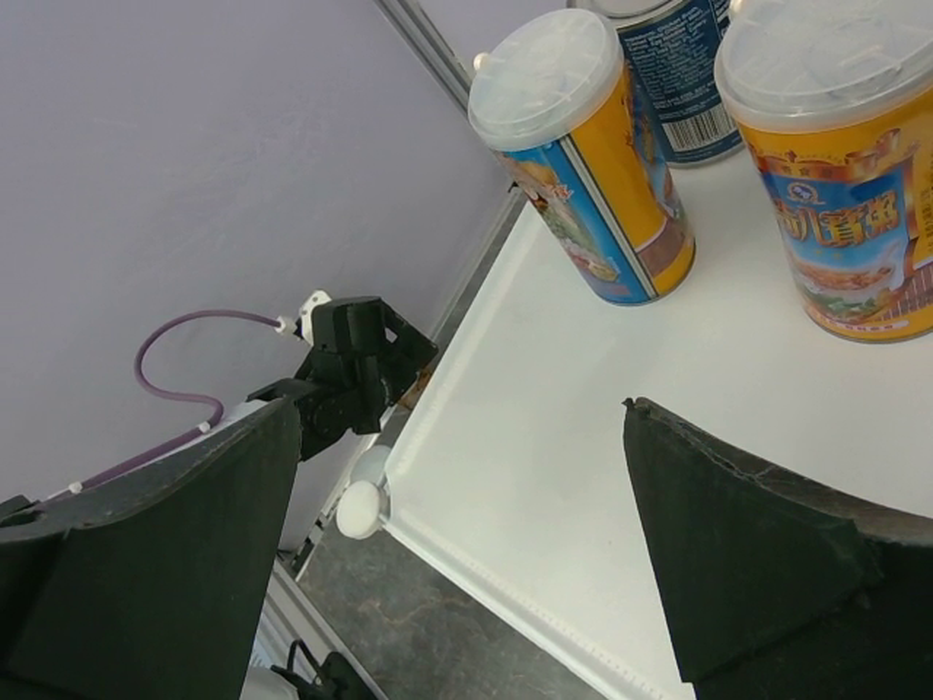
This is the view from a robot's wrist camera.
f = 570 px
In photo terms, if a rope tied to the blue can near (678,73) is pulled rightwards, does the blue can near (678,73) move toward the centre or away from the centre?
away from the centre

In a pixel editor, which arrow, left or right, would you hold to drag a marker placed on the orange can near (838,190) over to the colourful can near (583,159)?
left

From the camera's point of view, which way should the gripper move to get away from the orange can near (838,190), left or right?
left

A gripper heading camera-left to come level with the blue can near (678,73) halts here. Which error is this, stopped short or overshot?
overshot

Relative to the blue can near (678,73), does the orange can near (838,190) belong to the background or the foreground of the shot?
the foreground

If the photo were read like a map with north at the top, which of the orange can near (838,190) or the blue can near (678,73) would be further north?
the blue can

